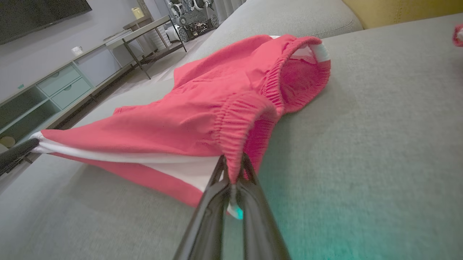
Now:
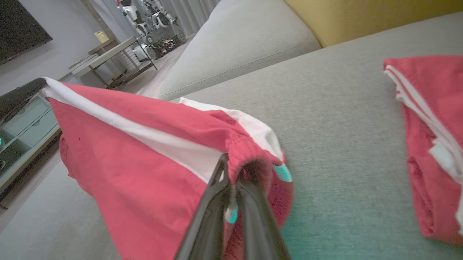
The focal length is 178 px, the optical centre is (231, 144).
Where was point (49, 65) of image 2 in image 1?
[85, 35]
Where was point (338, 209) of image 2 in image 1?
[383, 180]
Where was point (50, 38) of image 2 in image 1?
[90, 9]
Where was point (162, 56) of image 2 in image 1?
[192, 39]
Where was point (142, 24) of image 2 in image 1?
[178, 5]
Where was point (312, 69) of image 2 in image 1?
[359, 42]
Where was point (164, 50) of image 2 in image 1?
[195, 33]
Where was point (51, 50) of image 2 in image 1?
[90, 21]
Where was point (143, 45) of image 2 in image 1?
[176, 26]
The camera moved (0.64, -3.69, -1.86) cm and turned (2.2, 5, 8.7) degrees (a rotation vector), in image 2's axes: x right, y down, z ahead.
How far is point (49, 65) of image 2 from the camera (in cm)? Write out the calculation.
Same point in image 1: (85, 35)
Lens distortion: too large to triangulate
Estimated depth ≈ 203.5 cm
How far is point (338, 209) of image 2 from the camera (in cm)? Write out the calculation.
Same point in image 1: (383, 180)
Lens distortion: small
Without the rotation = (383, 180) rotated by (-2.2, -5, -8.7) degrees = (363, 164)
Disparity in y = 164 - 209 = -45 px
Pixels from centre = 164 - 144 = 20 px
Depth = (focal length · move down - pixels from centre · move ahead) / disparity = (178 · (-3.69) - 20 · (-1.86)) / (-45) = (-656.82 - (-37.2)) / (-45) = -619.62 / (-45) = 13.8 cm
